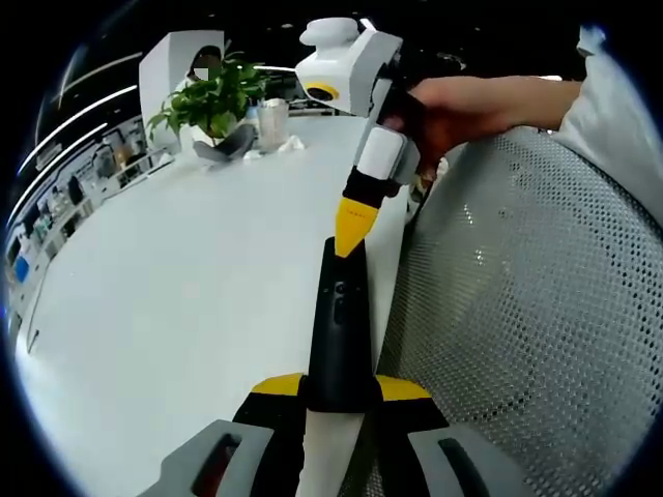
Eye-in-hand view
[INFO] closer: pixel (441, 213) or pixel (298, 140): pixel (441, 213)
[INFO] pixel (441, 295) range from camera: 15.2 centimeters
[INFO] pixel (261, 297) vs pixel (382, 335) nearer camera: pixel (382, 335)
